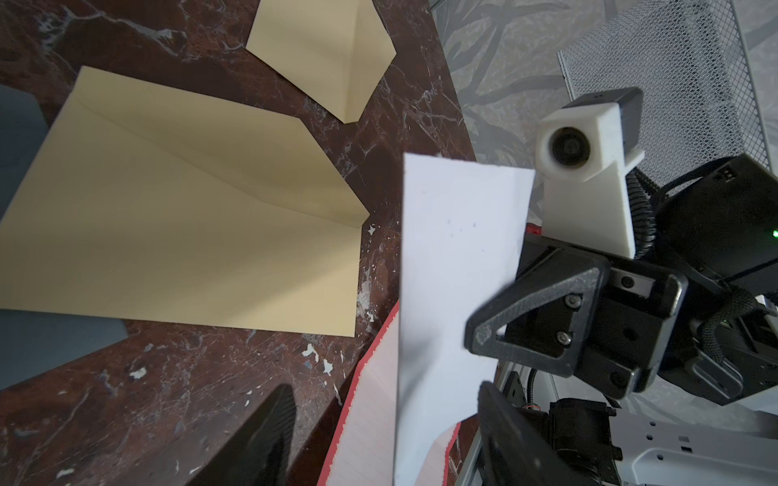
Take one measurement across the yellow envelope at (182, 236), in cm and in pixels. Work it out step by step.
Real size ≈ 15.2 cm
Edge pixels: (175, 321), (194, 93)
Size in pixels = √((194 - 175)² + (321 - 93)²) = 229 px
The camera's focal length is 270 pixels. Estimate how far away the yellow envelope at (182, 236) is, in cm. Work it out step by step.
Distance from the camera = focal length · real size / size in pixels = 270 · 15.2 / 229 = 17.9 cm
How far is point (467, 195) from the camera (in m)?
0.096
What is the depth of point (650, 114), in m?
0.477
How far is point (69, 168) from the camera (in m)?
0.146
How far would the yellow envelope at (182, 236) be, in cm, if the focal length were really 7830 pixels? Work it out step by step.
Distance from the camera = focal length · real size / size in pixels = 7830 · 15.2 / 229 = 519.7 cm
